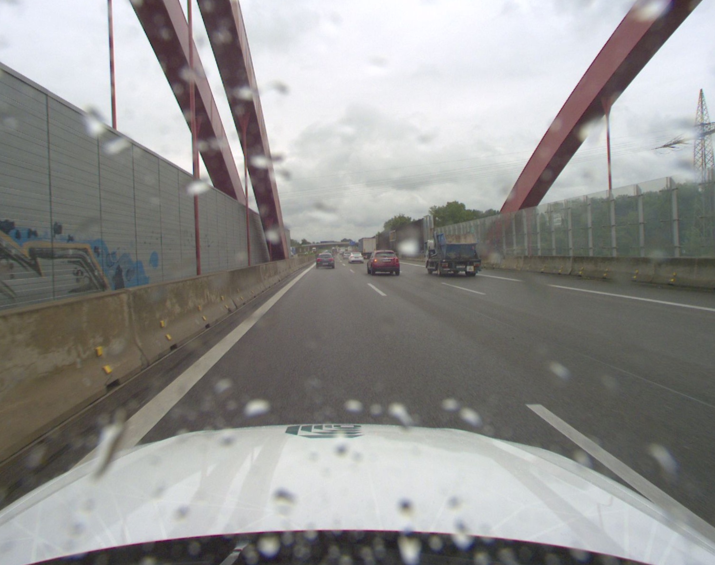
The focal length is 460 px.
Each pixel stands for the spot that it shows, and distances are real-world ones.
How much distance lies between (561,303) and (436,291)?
4639mm

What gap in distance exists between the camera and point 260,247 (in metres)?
36.1

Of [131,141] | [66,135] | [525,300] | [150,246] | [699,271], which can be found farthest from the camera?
[699,271]

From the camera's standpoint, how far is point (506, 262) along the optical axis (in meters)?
33.8

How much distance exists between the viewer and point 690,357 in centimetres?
699

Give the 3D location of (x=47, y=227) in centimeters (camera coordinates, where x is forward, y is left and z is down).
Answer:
(809, 581, -100)

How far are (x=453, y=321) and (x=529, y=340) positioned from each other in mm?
2157

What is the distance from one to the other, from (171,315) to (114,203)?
17.2 feet

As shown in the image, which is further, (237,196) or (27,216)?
(237,196)

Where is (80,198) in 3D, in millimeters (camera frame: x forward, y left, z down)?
(9240, 5933, -1768)

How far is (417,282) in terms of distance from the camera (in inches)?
888

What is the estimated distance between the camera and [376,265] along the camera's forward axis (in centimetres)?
2813

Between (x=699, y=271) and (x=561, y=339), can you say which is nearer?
(x=561, y=339)

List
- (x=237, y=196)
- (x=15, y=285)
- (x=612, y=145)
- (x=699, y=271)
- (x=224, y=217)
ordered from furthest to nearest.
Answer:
1. (x=237, y=196)
2. (x=612, y=145)
3. (x=224, y=217)
4. (x=699, y=271)
5. (x=15, y=285)

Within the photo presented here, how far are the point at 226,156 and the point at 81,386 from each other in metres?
25.4

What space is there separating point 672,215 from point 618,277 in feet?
10.4

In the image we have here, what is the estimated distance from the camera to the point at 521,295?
15.7 meters

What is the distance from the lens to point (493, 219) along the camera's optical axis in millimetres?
38957

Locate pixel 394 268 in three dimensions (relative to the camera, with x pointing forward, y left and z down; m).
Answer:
(28.03, -2.06, -0.90)

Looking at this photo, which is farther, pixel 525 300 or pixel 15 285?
pixel 525 300

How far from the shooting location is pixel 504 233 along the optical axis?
36919 millimetres

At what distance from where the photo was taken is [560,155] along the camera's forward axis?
29849 mm

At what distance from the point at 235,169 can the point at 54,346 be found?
28.3m
